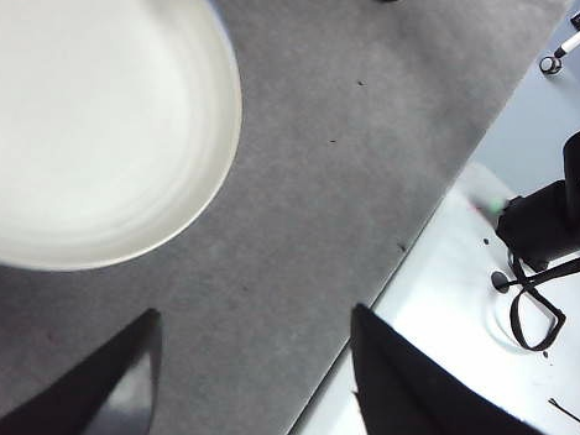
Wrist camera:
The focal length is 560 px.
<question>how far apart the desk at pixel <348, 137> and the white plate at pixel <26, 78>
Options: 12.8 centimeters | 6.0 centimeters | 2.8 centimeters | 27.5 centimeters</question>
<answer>27.5 centimeters</answer>
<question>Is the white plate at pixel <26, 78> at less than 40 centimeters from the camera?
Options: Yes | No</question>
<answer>Yes</answer>
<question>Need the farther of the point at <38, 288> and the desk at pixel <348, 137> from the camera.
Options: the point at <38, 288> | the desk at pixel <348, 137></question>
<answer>the desk at pixel <348, 137></answer>
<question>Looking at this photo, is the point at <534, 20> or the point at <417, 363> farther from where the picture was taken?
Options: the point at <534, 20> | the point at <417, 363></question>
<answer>the point at <534, 20></answer>
